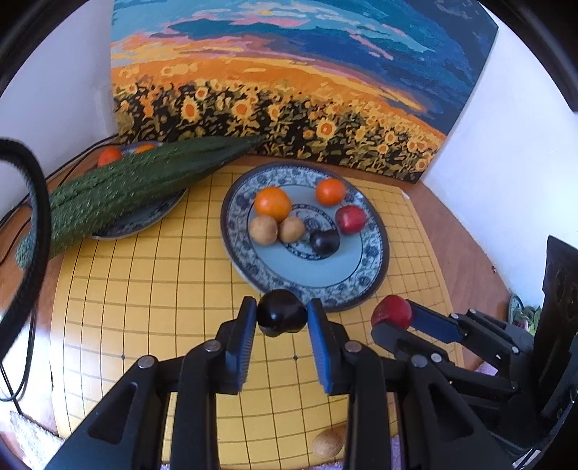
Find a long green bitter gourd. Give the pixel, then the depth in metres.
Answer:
(119,188), 0.145 metres

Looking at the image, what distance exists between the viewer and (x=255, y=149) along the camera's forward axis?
27.2 centimetres

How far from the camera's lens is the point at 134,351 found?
133 millimetres

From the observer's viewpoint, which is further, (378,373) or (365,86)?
(365,86)

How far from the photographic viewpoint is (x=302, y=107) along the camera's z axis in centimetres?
22.9

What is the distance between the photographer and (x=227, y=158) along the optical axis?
203 mm

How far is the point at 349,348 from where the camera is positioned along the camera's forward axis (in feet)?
0.25

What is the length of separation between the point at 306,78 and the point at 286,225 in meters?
0.17

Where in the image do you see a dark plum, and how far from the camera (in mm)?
(281, 313), 112 mm

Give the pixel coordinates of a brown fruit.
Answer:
(327,444)

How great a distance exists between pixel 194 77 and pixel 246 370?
10.48 inches

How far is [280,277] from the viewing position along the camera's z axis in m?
0.19

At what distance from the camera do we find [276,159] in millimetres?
287

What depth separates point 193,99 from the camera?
199 mm

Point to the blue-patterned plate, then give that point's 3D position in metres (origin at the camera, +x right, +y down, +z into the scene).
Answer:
(361, 286), at (0.078, 0.037, 0.196)

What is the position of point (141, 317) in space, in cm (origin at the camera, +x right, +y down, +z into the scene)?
(-11.3, 5.8, 14.9)

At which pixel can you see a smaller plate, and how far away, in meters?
[152,217], 0.185 meters

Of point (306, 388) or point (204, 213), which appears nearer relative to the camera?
point (306, 388)

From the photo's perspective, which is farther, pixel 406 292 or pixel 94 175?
pixel 406 292

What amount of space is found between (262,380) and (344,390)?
0.10 metres

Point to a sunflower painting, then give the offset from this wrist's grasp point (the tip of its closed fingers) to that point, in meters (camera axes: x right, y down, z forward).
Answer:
[289, 90], offset (0.012, -0.214, 0.078)

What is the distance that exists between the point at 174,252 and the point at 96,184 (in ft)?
0.33

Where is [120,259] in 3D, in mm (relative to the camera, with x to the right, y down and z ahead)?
(-148, 11, 167)
